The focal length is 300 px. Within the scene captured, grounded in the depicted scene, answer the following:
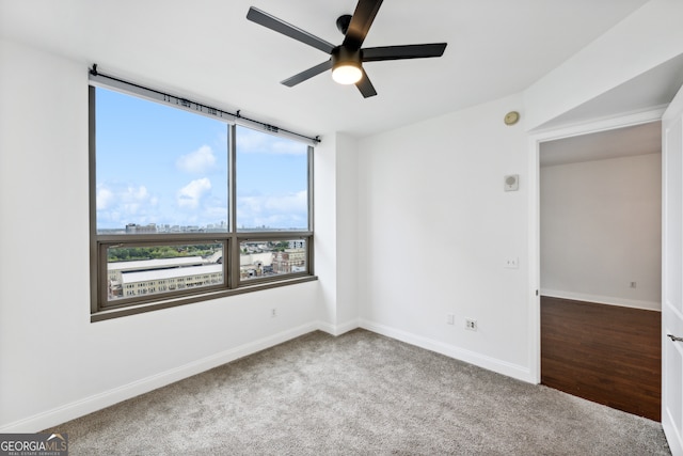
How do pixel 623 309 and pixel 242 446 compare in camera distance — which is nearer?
pixel 242 446

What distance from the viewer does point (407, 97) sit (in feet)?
9.25

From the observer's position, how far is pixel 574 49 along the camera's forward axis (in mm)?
2035

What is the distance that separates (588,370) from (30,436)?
450 centimetres

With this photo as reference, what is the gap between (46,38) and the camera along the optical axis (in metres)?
1.94

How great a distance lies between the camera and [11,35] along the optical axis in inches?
74.9

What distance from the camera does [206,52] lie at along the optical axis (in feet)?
6.94

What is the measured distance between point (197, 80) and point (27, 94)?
1.08 metres

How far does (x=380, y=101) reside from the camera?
115 inches

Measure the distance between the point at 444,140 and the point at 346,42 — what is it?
6.52 ft

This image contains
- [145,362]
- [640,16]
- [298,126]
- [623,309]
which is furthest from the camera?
[623,309]

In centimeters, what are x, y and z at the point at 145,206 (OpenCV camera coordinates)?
(-177, -19, 272)

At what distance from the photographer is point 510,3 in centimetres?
164

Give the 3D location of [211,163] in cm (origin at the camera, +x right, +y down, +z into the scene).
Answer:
(-136, -67, 315)

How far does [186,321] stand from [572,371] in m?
3.67

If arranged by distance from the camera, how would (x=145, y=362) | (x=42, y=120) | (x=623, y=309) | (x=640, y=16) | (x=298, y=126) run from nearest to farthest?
(x=640, y=16), (x=42, y=120), (x=145, y=362), (x=298, y=126), (x=623, y=309)

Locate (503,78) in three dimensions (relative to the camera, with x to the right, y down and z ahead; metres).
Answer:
(1.32, -1.22, 2.46)

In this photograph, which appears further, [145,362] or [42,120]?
[145,362]

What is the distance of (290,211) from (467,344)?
8.33 ft

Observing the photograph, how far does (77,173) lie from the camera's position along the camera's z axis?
221 centimetres

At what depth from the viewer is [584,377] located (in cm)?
273

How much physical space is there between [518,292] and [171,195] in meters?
3.38

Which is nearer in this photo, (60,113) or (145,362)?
(60,113)
